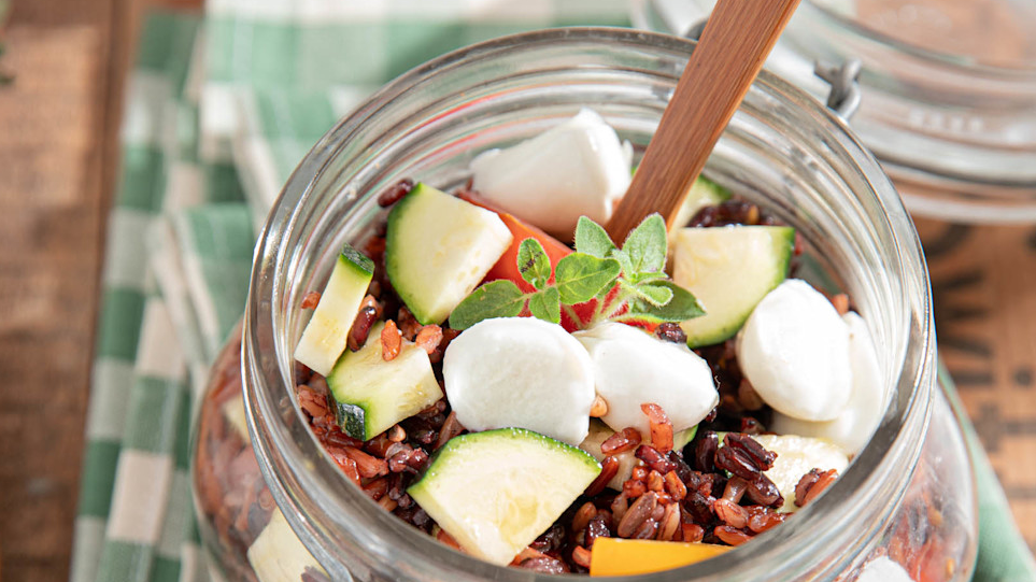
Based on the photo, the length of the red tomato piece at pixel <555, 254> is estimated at 3.6 centimeters.
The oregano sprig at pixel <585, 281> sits 24.3 centimeters from the camera.
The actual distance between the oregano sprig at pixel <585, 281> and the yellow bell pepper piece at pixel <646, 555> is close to 4.2 centimeters.
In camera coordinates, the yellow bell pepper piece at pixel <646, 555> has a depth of 23.2 centimeters.
